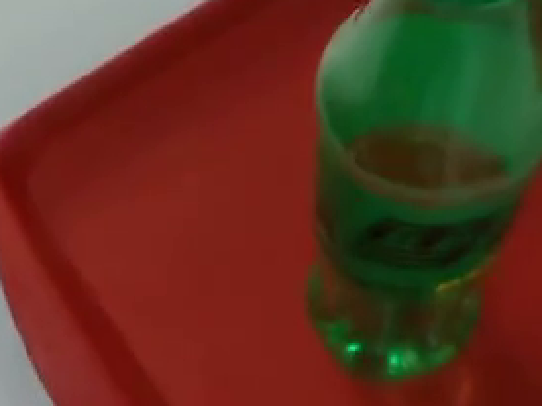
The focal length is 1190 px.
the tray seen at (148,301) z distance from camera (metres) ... 0.46
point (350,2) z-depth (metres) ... 0.52
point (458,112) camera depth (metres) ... 0.29
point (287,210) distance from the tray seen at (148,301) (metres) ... 0.07
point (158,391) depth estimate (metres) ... 0.45
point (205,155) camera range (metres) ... 0.49
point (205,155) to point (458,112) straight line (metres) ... 0.22
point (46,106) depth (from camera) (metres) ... 0.49
